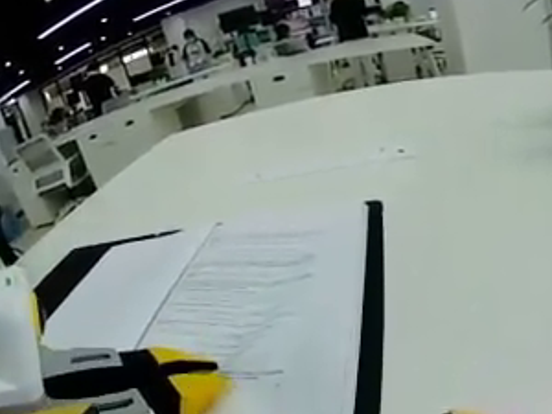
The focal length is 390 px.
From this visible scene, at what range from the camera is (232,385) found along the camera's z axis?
9.23 inches

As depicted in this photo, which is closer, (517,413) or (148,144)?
(517,413)

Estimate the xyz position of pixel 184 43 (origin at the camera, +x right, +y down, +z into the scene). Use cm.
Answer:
(-142.0, -265.9, 574.0)

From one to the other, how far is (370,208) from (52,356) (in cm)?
34.0

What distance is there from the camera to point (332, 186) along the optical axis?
0.505 meters

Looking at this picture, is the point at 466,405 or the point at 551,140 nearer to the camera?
the point at 466,405

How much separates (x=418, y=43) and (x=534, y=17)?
96.8 centimetres

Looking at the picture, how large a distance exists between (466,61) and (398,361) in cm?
268.9

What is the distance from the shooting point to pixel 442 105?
0.733 m

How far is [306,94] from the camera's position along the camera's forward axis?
2368mm

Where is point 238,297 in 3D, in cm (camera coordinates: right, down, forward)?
(-3.2, 7.7, 32.7)

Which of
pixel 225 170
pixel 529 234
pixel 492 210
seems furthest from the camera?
pixel 225 170

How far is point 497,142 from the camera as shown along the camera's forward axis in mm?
502

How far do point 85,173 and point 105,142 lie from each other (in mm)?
546

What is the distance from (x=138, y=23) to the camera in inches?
221.24

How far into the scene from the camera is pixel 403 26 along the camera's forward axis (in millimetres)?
4364

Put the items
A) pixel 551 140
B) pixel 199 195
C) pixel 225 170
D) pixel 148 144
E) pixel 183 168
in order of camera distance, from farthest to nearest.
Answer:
pixel 148 144, pixel 183 168, pixel 225 170, pixel 199 195, pixel 551 140

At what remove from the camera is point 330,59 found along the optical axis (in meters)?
2.330

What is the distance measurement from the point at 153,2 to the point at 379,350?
261.46 inches

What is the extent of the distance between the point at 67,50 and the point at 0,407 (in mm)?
6817

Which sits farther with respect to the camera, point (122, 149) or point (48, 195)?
point (48, 195)

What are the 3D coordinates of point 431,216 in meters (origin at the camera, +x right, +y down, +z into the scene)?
(0.159, 0.007, 0.375)

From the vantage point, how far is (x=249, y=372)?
0.242m
